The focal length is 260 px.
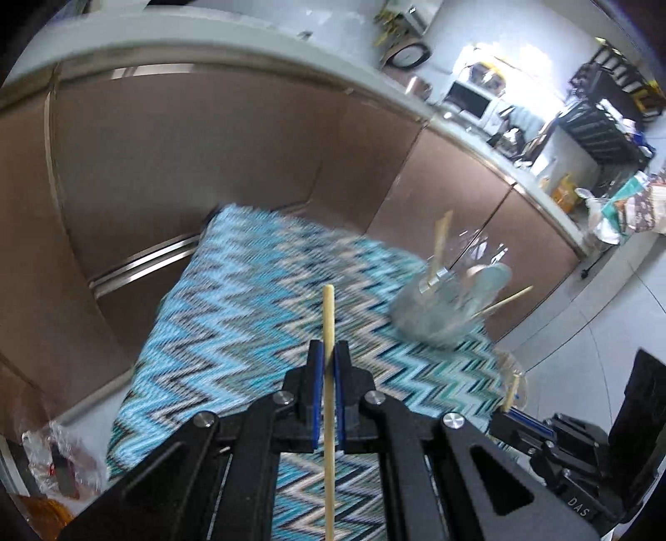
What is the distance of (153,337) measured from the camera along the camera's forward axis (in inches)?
9.92

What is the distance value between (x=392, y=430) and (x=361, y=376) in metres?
0.032

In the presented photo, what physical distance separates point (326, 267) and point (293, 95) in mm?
322

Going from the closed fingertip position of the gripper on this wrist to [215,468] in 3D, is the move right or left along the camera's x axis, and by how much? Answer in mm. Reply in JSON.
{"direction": "left", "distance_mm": 33}

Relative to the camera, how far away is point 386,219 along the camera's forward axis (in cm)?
121.3

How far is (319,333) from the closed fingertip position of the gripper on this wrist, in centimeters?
22.1

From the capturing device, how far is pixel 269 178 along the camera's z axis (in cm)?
49.7

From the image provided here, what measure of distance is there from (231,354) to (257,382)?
0.046 meters

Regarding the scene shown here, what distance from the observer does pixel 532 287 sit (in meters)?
0.882

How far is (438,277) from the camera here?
13.44 inches

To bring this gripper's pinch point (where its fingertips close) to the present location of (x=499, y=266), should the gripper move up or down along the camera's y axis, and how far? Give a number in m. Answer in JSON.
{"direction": "up", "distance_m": 0.054}

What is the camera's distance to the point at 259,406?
0.247 feet

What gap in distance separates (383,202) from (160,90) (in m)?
1.106

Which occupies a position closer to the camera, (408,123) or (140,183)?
(140,183)

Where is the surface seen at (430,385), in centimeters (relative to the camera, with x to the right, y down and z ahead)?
(15.4, 16.2, 34.6)

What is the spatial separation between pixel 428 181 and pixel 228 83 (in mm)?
953

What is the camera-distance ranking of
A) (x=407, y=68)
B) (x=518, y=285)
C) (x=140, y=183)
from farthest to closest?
(x=407, y=68), (x=518, y=285), (x=140, y=183)

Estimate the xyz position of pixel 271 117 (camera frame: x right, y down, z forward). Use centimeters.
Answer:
(-10.2, -28.5, 37.3)

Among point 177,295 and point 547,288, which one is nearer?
point 177,295

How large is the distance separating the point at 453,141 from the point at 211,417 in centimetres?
114.7

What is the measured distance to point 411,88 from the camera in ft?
3.468

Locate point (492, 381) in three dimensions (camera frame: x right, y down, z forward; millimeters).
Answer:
(316, 196, 393)

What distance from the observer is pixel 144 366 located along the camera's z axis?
22.3 cm

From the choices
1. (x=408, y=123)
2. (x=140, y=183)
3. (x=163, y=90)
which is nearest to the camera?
(x=163, y=90)

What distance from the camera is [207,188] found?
1.266 ft

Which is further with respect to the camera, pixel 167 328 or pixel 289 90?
pixel 289 90

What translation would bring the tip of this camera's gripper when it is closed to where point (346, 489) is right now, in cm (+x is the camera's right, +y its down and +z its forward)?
(1.9, 19.5, 8.0)
